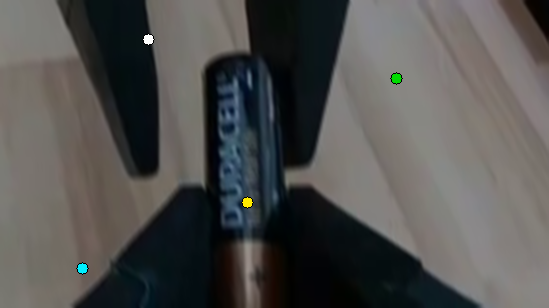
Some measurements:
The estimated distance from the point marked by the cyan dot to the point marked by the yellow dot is 6.3 in.
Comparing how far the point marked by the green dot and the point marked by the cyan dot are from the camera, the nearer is the point marked by the cyan dot.
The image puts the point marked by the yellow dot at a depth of 3.9 in.
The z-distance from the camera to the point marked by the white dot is 4.0 in.
